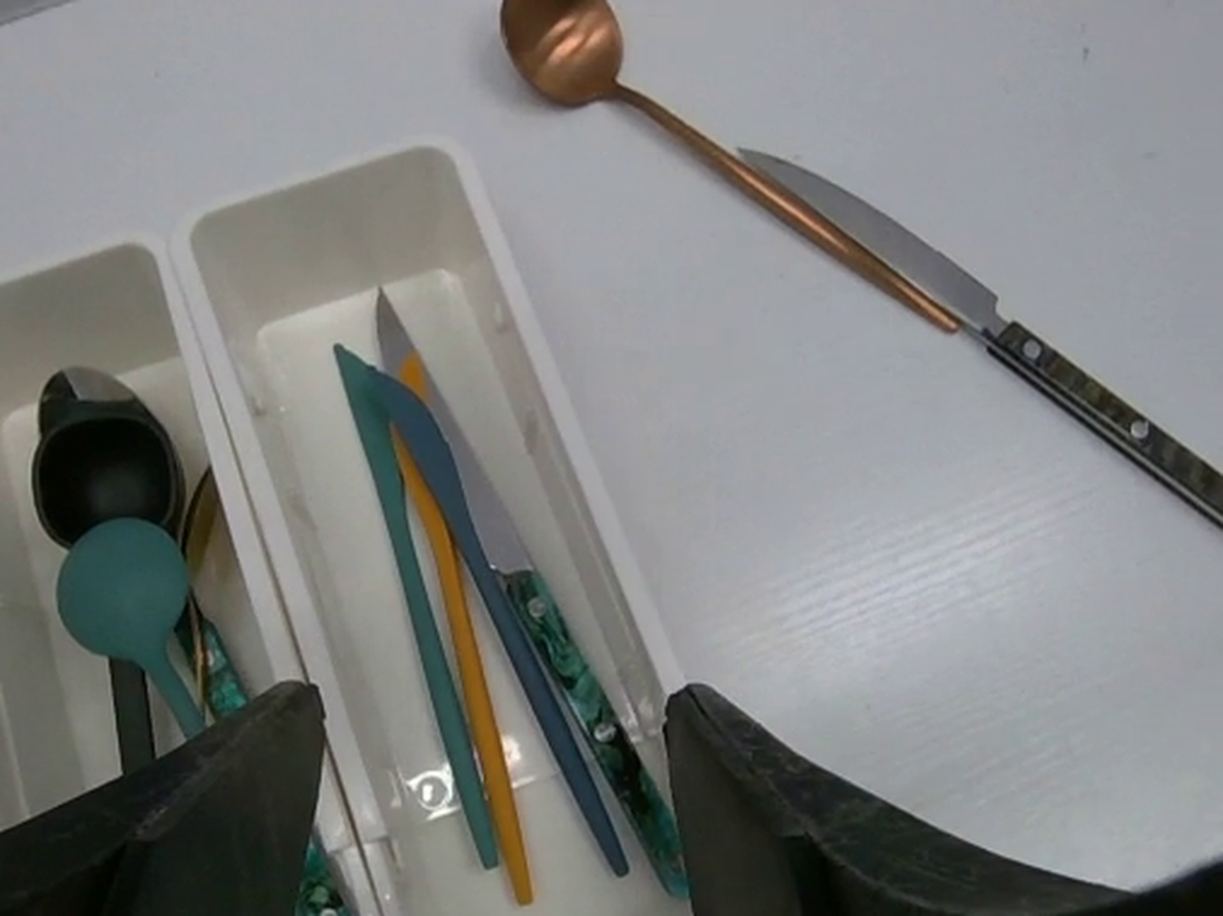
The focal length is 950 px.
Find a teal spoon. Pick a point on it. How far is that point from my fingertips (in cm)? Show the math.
Where the fingertips would meet: pixel (491, 694), depth: about 14.9 cm
Teal spoon: pixel (122, 590), depth: about 28.3 cm
Forward = object depth - fingertip depth = 28.3 - 14.9 = 13.4 cm
Right of the fingertips: about -11.6 cm
Down from the fingertips: about -1.6 cm
Distance = sqrt(forward^2 + right^2 + down^2) = sqrt(13.4^2 + (-11.6)^2 + (-1.6)^2) = 17.8 cm
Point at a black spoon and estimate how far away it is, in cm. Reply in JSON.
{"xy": [78, 433], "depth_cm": 30.2}
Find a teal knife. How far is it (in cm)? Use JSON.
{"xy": [414, 605], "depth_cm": 31.3}
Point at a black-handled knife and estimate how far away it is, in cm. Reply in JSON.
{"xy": [1006, 334], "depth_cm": 33.8}
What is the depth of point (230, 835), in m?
0.103
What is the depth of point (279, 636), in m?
0.260
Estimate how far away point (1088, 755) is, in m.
0.309
